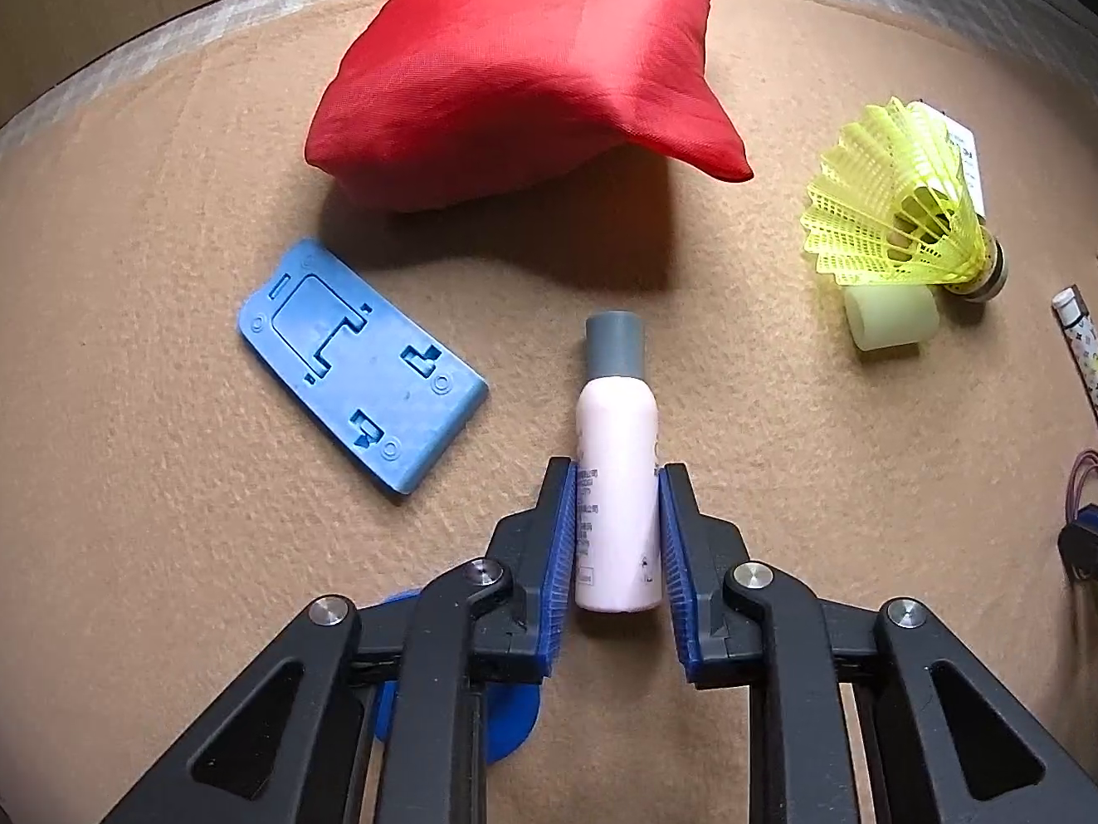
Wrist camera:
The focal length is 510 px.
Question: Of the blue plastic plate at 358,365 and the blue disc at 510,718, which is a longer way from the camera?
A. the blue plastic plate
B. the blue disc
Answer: A.

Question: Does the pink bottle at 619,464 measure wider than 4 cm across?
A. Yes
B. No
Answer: B.

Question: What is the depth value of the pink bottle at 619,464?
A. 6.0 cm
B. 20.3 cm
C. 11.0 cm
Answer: C.

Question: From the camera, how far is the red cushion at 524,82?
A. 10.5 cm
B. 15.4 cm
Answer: A.

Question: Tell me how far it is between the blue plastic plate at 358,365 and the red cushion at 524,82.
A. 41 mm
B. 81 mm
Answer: B.

